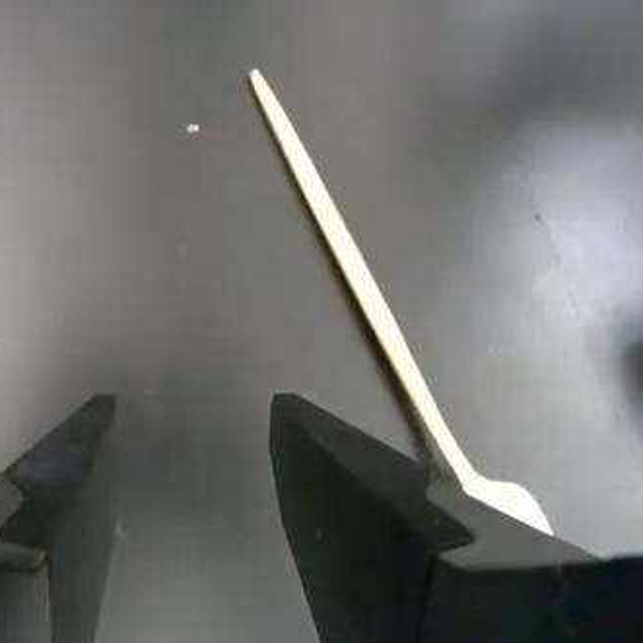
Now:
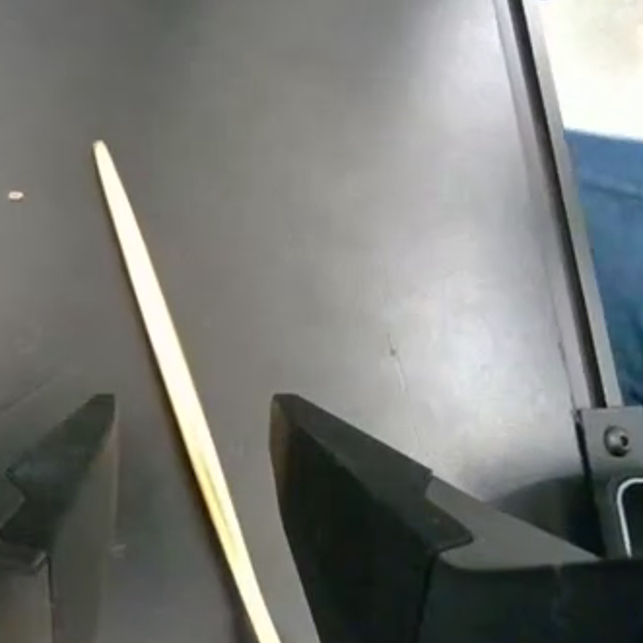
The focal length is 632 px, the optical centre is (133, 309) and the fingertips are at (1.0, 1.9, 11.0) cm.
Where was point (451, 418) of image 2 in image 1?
[600, 269]
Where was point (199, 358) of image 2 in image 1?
[371, 253]
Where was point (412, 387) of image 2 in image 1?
[560, 248]
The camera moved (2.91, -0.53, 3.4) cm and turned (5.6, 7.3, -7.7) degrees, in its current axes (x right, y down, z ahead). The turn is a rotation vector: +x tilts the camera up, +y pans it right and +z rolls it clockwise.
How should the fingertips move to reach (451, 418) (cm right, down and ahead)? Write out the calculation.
Match in image 1: (600, 269)
Lens distortion: small, but the point shifts too little to triangulate reliably
Depth ≈ 17.7 cm
Right of the camera = (x − centre x) × depth ÷ focal length = (451 − 133) × 17.7 ÷ 632 = 8.9 cm
Down from the camera = (y − centre y) × depth ÷ focal length = (418 − 309) × 17.7 ÷ 632 = 3.1 cm
From the fingertips = (right, down, depth) − fingertips = (8.9, 3.1, 17.7) − (1.0, 1.9, 11.0) = (7.9, 1.2, 6.7) cm
Between the fingers? no
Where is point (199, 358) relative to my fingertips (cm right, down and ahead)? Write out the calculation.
Match in image 1: (371, 253)
Lens distortion: small
With the camera's turn undone = (371, 253) rotated by (-5.6, -7.3, 7.7) degrees = (284, 342)
Shift in x = 284 − 199 = 85 px
Pixels from centre = 284 − 133 = 151 px
Depth = (focal length × move right − pixels from centre × move ahead) ÷ shift = (632 × 2.91 − 151 × 3.4) ÷ 85 = (1839.12 − 513.4) ÷ 85 = 1325.72 ÷ 85 = 15.6 cm
Right of the camera = (x − centre x) × depth ÷ focal length = (199 − 133) × 15.6 ÷ 632 = 1.6 cm
Down from the camera = (y − centre y) × depth ÷ focal length = (358 − 309) × 15.6 ÷ 632 = 1.2 cm
From the fingertips = (right, down, depth) − fingertips = (1.6, 1.2, 15.6) − (1.0, 1.9, 11.0) = (0.6, -0.7, 4.6) cm
Between the fingers? no
